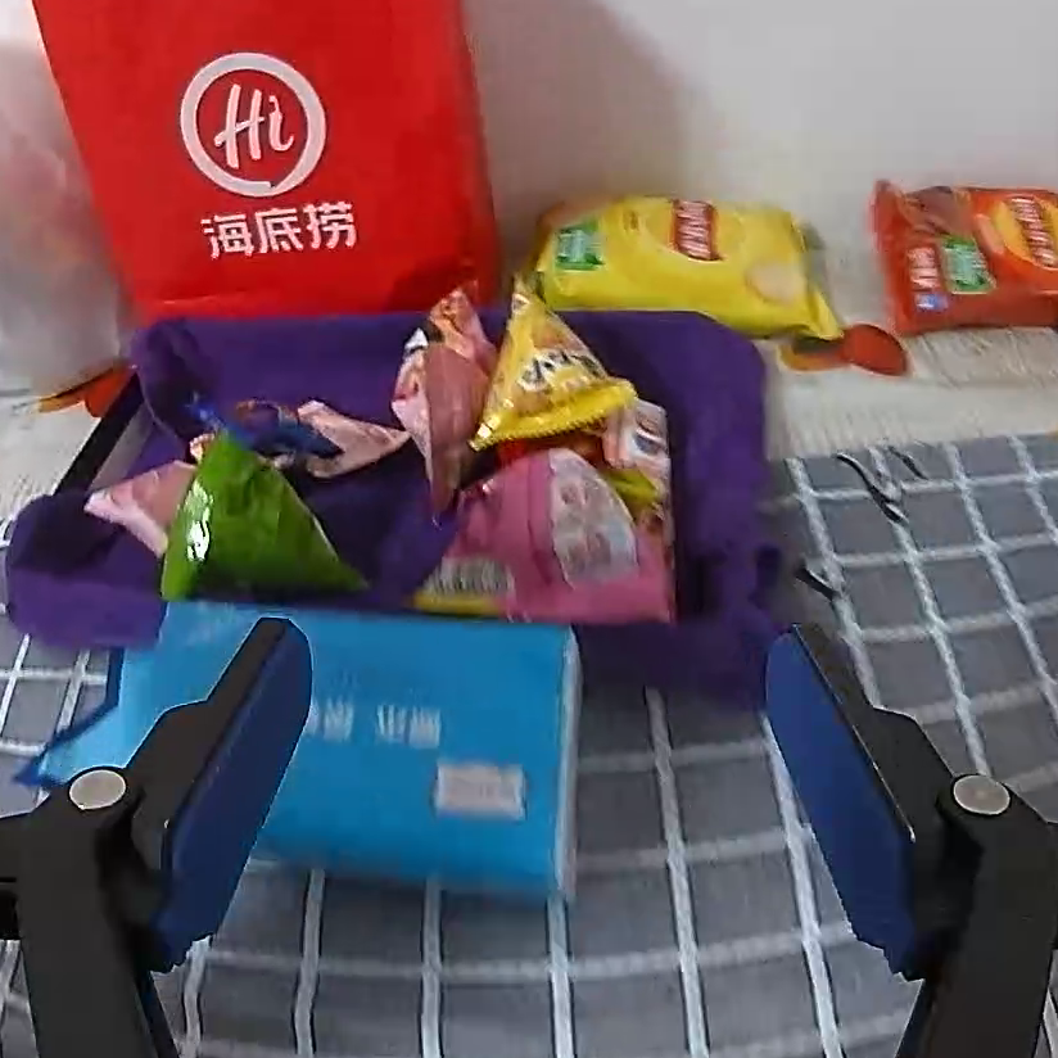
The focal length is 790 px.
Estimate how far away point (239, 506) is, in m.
0.300
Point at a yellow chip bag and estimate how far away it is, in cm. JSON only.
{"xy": [733, 263], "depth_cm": 45.3}
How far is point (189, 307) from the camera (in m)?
0.454
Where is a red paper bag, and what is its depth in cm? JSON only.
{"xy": [263, 72], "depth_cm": 35.6}
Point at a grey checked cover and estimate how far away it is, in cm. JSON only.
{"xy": [677, 1047], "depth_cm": 19.2}
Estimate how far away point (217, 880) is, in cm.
6.9
